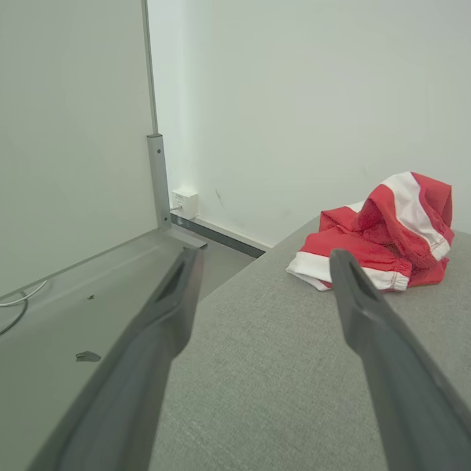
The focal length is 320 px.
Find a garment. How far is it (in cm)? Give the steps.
Location: (392, 227)
Endpoints: (319, 230), (453, 231)
Apparent size = sqrt((453 - 319)^2 + (231 - 230)^2) = 134 px
Real size: about 15.3 cm
Depth = focal length * real size / apparent size = 320 * 15.3 / 134 = 36.5 cm
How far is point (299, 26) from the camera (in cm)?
72.5
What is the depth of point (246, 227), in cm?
103.6
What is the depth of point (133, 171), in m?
0.93
